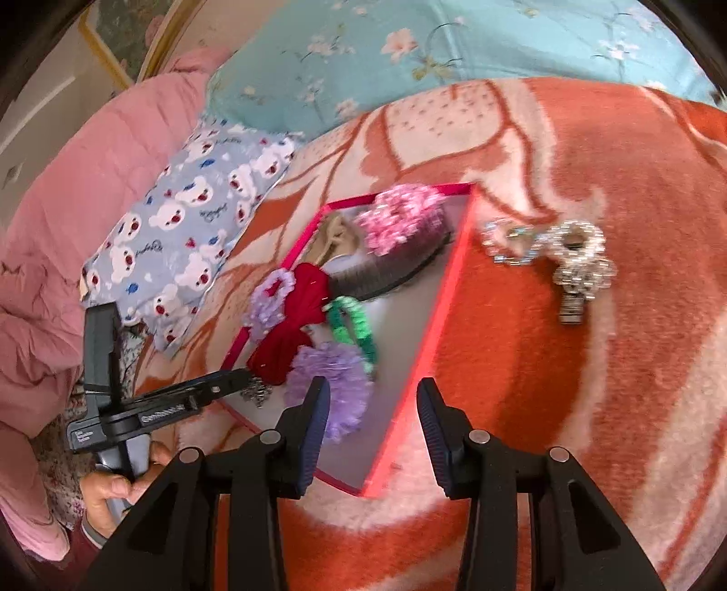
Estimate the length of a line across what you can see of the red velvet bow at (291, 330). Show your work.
Physical span ≈ 12.8 cm
Edge pixels: (265, 382), (322, 271)
Apparent span = sqrt((322 - 265)^2 + (382 - 271)^2) = 125 px
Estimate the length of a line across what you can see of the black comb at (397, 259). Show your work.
Physical span ≈ 12.0 cm
Edge pixels: (340, 295), (450, 227)
Apparent span = sqrt((450 - 340)^2 + (295 - 227)^2) = 129 px
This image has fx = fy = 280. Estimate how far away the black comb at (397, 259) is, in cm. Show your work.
Depth = focal length * physical span / apparent span = 280 * 12.0 / 129 = 26.0 cm
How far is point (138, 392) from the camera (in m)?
0.44
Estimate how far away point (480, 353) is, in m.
0.20
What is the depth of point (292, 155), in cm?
56.6
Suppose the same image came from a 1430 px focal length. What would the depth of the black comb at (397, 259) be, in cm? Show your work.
Depth = focal length * physical span / apparent span = 1430 * 12.0 / 129 = 133.0 cm
